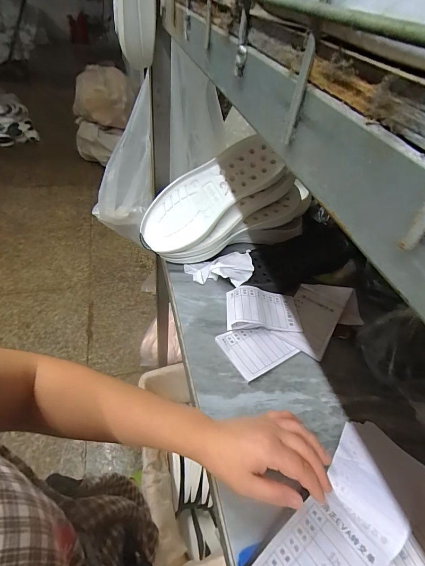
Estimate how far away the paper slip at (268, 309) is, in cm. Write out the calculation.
Edge pixels: (226, 309), (296, 311)
Actual size ≈ 11.8 cm
Size in pixels = √((296 - 226)² + (311 - 309)²) = 70 px
Focal length ≈ 310 px
Distance = focal length × actual size / size in pixels = 310 × 11.8 / 70 = 52.3 cm
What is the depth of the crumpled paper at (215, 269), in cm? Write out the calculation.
Edge pixels: (185, 273), (251, 256)
Actual size ≈ 12.6 cm
Size in pixels = √((251 - 185)² + (273 - 256)²) = 68 px
Distance = focal length × actual size / size in pixels = 310 × 12.6 / 68 = 57.4 cm
